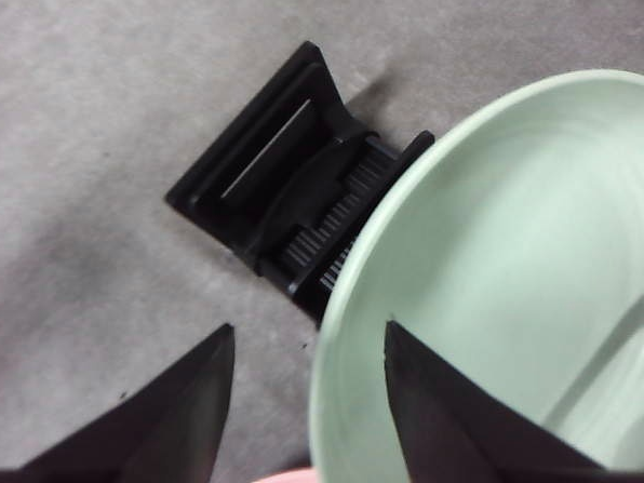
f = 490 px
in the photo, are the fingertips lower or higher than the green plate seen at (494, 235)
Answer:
Lower.
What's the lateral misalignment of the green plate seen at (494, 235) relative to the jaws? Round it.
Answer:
Right by 0.07 metres.
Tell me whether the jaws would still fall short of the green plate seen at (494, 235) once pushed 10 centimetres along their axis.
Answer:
No.
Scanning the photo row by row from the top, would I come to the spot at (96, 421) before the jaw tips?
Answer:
No.
